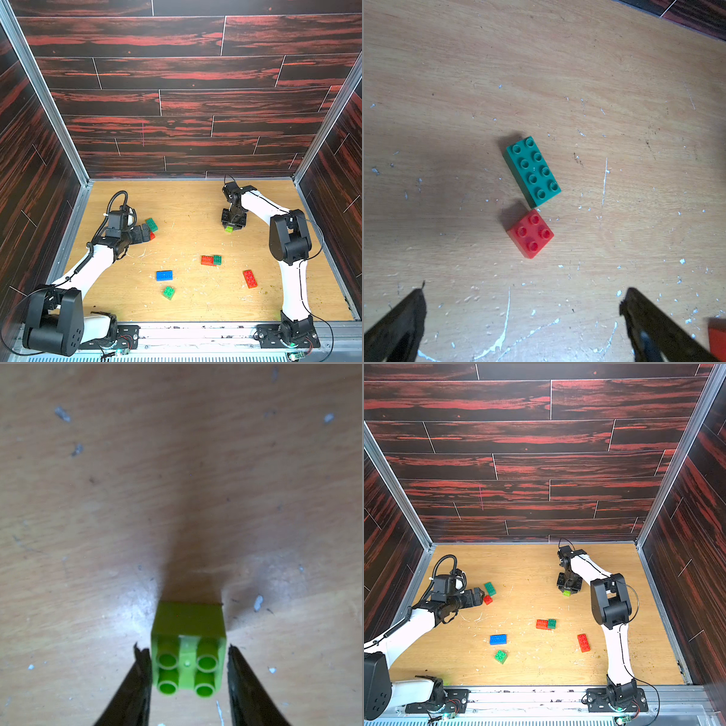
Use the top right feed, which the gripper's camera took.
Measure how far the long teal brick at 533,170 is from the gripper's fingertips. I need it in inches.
roughly 5.1 inches
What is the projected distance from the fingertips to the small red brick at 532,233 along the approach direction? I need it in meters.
0.090 meters along the approach axis.
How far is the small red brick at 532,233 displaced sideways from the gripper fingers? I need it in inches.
For the small red brick at 532,233: 0.5 inches to the right.
